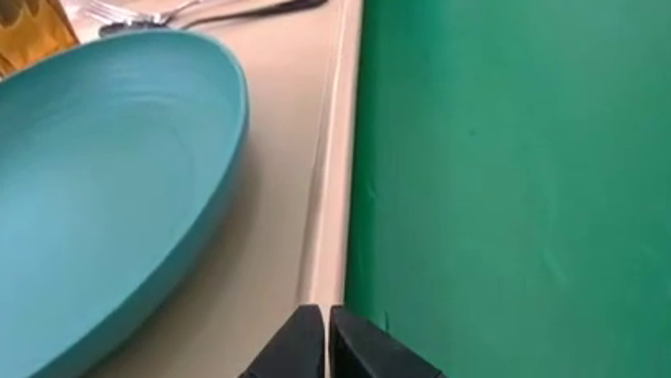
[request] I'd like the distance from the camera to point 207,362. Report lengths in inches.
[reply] 8 inches.
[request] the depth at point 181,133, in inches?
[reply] 11 inches.
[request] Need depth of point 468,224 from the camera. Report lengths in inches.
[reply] 9 inches.
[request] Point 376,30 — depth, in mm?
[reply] 341 millimetres.
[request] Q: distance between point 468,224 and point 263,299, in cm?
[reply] 9 centimetres.
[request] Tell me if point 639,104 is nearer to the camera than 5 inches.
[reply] No.
